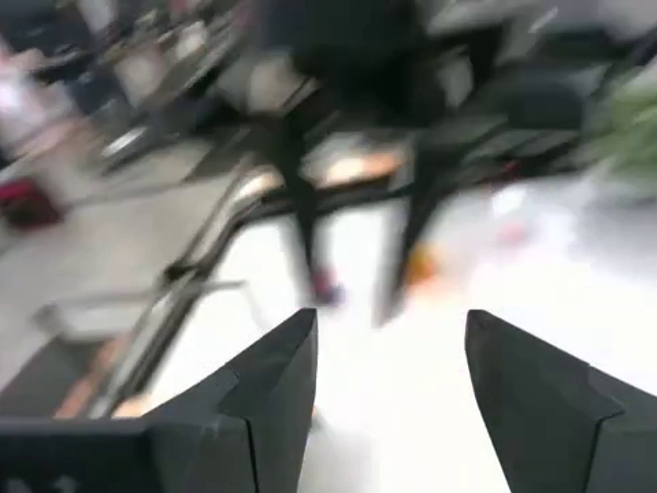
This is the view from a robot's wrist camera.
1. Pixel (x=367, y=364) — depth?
459 millimeters.
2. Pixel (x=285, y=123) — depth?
190 millimeters.
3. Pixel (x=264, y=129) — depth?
194 millimeters.
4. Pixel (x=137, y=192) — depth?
3427 millimeters.
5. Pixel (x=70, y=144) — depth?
4180 millimeters.
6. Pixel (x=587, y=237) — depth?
507 millimeters.
